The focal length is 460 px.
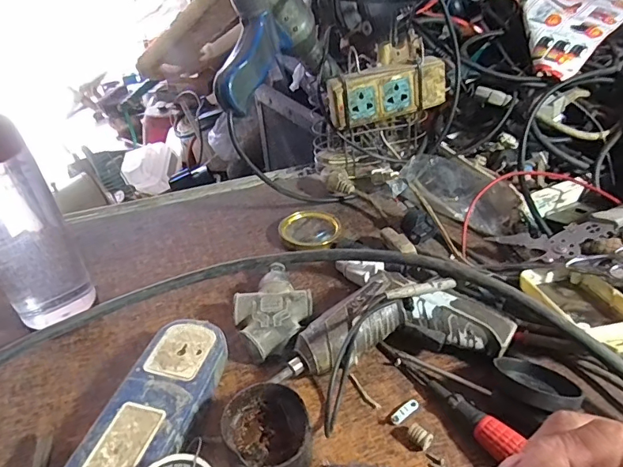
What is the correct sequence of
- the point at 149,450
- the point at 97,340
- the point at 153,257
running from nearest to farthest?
the point at 149,450, the point at 97,340, the point at 153,257

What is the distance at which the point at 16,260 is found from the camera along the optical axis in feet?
1.147

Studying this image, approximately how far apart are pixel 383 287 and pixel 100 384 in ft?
0.809

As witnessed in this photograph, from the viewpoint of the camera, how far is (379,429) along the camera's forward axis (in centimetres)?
33.3

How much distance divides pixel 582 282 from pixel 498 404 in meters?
0.156

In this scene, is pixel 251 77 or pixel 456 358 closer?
pixel 456 358

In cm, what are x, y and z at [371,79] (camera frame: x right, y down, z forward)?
(6.6, -17.1, 50.9)

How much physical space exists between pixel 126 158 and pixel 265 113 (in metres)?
1.035

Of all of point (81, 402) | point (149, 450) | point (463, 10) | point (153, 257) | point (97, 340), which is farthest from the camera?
point (463, 10)

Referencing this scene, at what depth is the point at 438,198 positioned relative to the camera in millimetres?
544

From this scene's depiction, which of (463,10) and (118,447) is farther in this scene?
(463,10)

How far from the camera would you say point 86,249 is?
0.510 meters

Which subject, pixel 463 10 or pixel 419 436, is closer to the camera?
pixel 419 436

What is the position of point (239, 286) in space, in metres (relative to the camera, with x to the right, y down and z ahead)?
(-0.072, 0.053, 0.456)

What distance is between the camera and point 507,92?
566 mm

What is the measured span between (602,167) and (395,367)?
0.331 m

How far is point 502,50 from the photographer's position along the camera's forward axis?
627 millimetres

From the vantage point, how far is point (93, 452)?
0.295 metres

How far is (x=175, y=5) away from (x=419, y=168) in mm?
2404

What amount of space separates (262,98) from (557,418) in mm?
961

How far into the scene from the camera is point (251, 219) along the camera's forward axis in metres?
0.547

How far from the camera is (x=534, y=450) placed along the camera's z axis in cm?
19.2

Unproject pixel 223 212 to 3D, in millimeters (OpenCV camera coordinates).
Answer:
(-108, -26, 562)
